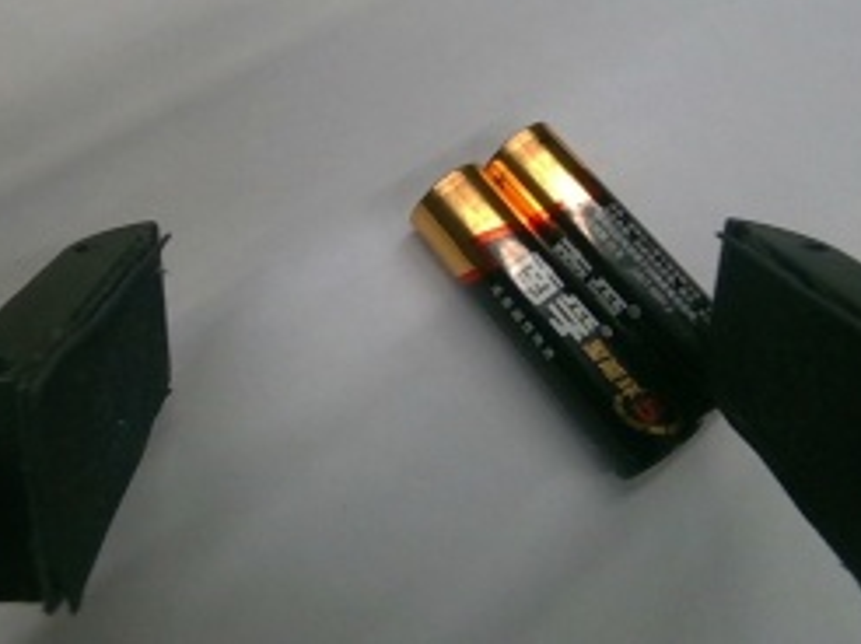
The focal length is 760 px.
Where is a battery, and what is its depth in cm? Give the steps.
Position in the image: (477, 232)
Opposite edges: (438, 187), (663, 455)
Apparent size = √((663 - 438)² + (455 - 187)²) = 350 px
True size ≈ 5.0 cm
Distance from the camera = focal length × true size / apparent size = 760 × 5.0 / 350 = 10.9 cm
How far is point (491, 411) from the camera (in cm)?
11.2
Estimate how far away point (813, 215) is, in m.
0.13
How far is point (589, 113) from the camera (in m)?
0.14
